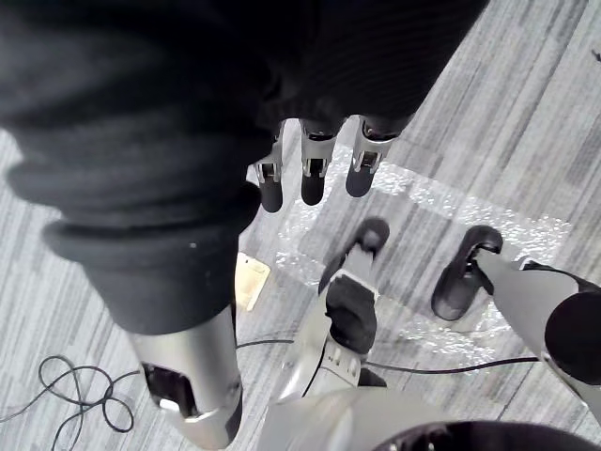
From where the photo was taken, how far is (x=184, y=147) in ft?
0.15

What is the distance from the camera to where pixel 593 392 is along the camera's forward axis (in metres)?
0.24

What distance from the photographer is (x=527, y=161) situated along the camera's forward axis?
1.746 ft

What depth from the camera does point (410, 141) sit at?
0.56 metres

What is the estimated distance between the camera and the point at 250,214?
0.06m

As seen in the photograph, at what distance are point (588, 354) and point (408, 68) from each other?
31.7 centimetres

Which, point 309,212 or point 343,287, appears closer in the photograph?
point 343,287

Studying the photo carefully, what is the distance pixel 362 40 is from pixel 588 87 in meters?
0.74

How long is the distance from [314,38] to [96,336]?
2.848 ft

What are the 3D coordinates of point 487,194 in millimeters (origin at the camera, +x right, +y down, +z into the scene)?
(373, -84, 545)

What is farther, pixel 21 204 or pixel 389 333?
pixel 21 204

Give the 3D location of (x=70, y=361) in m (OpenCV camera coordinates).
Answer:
(-0.573, 0.317, 0.720)

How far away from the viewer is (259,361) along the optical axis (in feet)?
2.04

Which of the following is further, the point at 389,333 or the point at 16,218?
the point at 16,218

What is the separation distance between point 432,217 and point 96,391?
2.954ft

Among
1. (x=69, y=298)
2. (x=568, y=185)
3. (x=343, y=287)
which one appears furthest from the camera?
(x=69, y=298)

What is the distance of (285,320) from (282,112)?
57.8cm

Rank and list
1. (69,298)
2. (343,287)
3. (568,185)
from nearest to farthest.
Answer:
1. (343,287)
2. (568,185)
3. (69,298)

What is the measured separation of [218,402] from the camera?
78mm

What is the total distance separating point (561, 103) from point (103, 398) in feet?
3.92

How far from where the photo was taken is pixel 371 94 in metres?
0.07

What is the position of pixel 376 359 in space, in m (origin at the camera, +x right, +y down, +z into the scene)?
(0.169, 0.252, 0.586)

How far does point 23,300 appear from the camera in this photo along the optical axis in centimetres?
73.4
